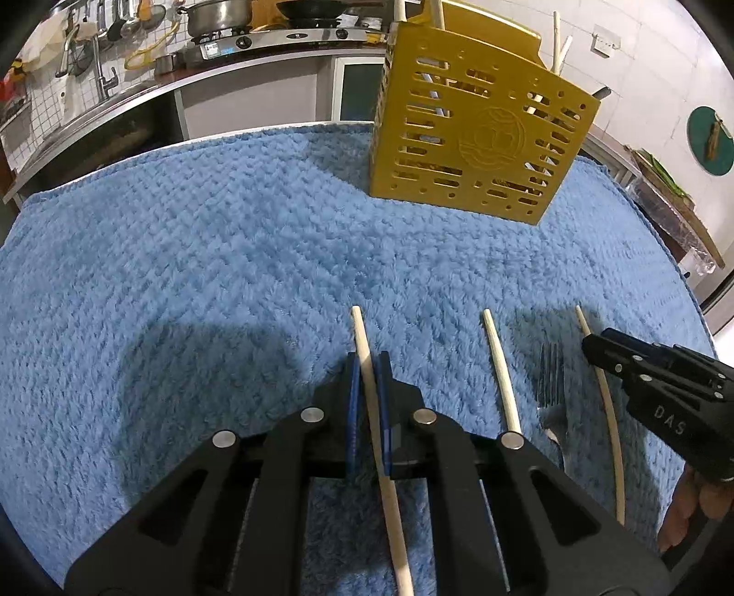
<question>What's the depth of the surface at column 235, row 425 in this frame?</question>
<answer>About 4.1 in.</answer>
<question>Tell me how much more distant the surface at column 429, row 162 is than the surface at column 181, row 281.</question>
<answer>About 1.5 in.</answer>
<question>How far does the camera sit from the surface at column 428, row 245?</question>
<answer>About 7.1 in.</answer>
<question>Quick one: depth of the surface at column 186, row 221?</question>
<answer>About 6.6 in.</answer>
